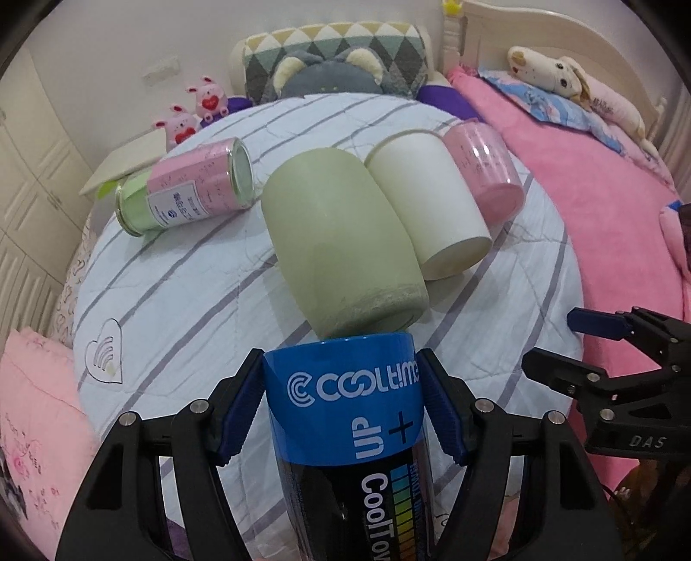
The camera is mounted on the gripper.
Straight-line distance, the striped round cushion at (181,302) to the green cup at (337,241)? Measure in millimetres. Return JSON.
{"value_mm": 141}

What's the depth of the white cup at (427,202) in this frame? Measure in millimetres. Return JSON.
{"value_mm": 140}

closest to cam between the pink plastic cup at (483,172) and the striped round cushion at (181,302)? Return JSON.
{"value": "pink plastic cup"}

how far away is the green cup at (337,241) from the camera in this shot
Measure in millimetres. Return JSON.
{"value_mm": 121}

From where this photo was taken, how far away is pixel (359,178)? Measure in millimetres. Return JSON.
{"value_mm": 142}

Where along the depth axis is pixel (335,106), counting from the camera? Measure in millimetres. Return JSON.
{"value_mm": 318}

